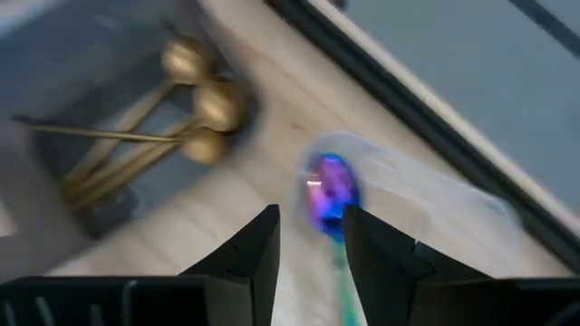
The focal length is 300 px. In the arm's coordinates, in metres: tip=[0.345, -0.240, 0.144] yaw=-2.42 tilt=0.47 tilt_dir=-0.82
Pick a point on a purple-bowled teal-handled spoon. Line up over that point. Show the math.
Purple-bowled teal-handled spoon: at (333, 193)
Going straight down, the gripper lands at: (301, 203)
Offset right in the image: about 0.021 m
Offset up in the image: about 0.009 m
Image right, in the arm's axes = (cos(yaw), sin(yaw)) = (cos(-2.42), sin(-2.42)) = (-0.751, -0.661)
Image up, in the arm's axes = (-sin(yaw), cos(yaw)) = (0.661, -0.751)
Move = offset right * image right + offset up * image up = 0.021 * (-0.751, -0.661) + 0.009 * (0.661, -0.751) = (-0.010, -0.021) m
Target = tip + move = (0.345, -0.240) + (-0.010, -0.021) = (0.335, -0.261) m
Distance to move = sqrt((-0.010)^2 + (-0.021)^2) = 0.023 m
Lined up before moving (within 0.02 m)? 0.023 >= 0.02, so no
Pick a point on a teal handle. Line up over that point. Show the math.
Teal handle: at (349, 311)
Going straight down, the gripper lands at: (301, 203)
Offset right in the image: about 0.040 m
Offset up in the image: about -0.090 m
Image right, in the arm's axes = (cos(yaw), sin(yaw)) = (cos(-2.42), sin(-2.42)) = (-0.751, -0.661)
Image up, in the arm's axes = (-sin(yaw), cos(yaw)) = (0.661, -0.751)
Move = offset right * image right + offset up * image up = 0.040 * (-0.751, -0.661) + (-0.090) * (0.661, -0.751) = (-0.090, 0.041) m
Target = tip + move = (0.345, -0.240) + (-0.090, 0.041) = (0.255, -0.199) m
Distance to move = sqrt((-0.090)^2 + 0.041^2) = 0.099 m
Lined up before moving (within 0.02 m)? 0.099 >= 0.02, so no
